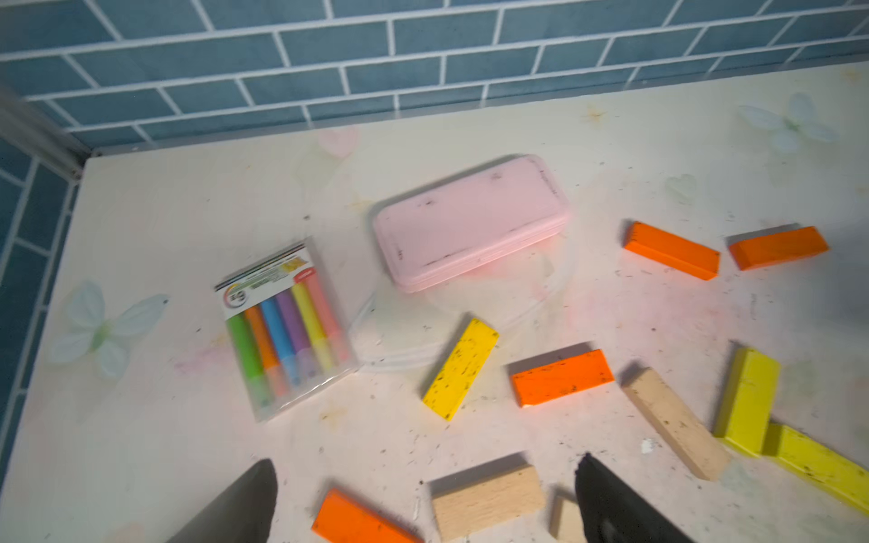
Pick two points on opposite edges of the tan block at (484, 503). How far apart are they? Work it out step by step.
True size ≈ 8.7 cm
Edge pixels: (436, 520), (539, 485)
Apparent size = sqrt((539 - 436)^2 + (520 - 485)^2) = 109 px
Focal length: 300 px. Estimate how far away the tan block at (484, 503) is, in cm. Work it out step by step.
Distance from the camera = focal length * true size / apparent size = 300 * 8.7 / 109 = 23.9 cm
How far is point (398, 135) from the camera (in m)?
0.39
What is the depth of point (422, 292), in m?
0.32
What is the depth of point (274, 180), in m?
0.37
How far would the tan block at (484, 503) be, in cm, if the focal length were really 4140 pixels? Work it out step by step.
Distance from the camera = focal length * true size / apparent size = 4140 * 8.7 / 109 = 330.4 cm
